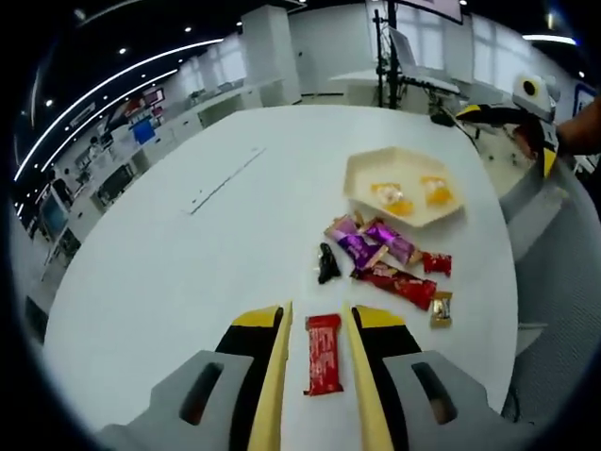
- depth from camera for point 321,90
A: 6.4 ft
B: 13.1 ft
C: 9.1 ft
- B: 13.1 ft
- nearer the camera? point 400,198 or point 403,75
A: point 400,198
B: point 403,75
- A: point 400,198
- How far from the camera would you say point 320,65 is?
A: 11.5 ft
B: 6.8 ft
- A: 11.5 ft
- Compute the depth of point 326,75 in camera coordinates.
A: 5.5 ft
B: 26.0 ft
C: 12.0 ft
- C: 12.0 ft
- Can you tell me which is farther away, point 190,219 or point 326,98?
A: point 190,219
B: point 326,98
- B: point 326,98
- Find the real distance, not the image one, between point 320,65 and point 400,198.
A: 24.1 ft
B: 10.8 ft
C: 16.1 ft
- C: 16.1 ft
